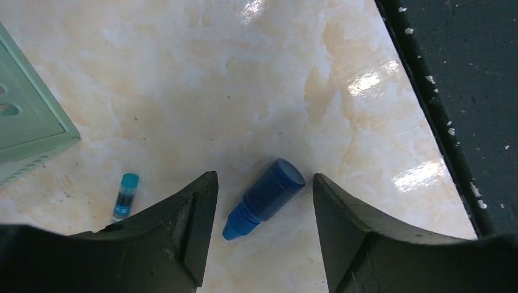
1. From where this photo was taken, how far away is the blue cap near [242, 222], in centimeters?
14.8
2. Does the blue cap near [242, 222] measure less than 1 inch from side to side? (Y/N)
Y.
